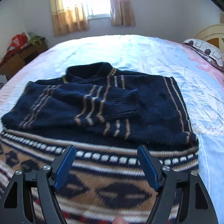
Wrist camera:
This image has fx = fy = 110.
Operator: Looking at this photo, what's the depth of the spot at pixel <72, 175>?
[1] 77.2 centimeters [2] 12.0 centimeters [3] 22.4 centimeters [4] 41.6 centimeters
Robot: [2] 12.0 centimeters
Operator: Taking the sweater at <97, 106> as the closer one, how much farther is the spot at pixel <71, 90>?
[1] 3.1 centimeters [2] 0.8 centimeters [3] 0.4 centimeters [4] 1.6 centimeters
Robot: [1] 3.1 centimeters
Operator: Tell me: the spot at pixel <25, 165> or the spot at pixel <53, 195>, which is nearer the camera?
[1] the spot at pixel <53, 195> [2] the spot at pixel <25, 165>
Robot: [1] the spot at pixel <53, 195>
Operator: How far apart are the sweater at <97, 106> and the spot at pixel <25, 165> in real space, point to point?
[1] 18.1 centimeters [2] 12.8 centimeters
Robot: [1] 18.1 centimeters
